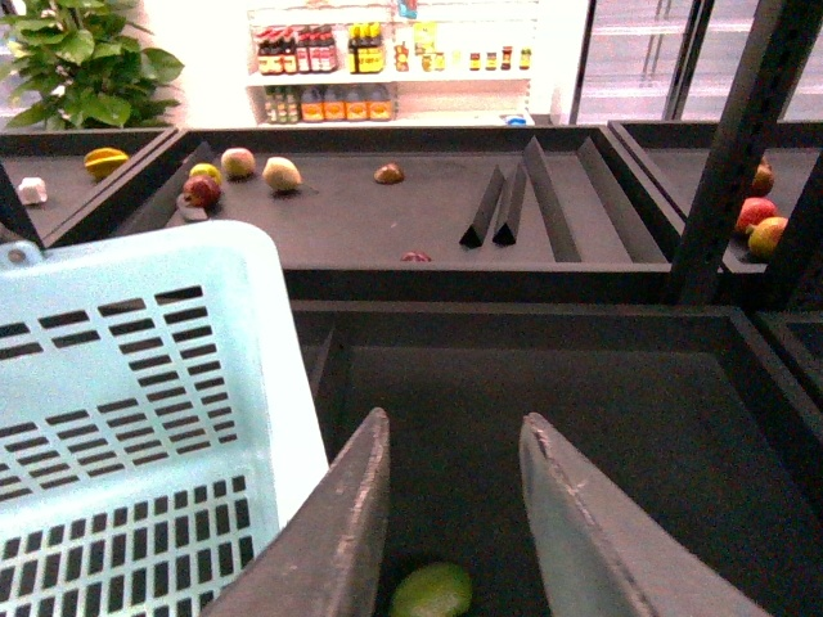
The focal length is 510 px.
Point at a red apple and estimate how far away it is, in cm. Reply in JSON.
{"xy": [201, 189], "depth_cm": 114.3}
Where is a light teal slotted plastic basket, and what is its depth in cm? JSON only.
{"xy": [161, 444], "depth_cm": 36.7}
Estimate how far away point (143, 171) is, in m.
1.20
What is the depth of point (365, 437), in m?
0.09
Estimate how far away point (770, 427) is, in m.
0.63
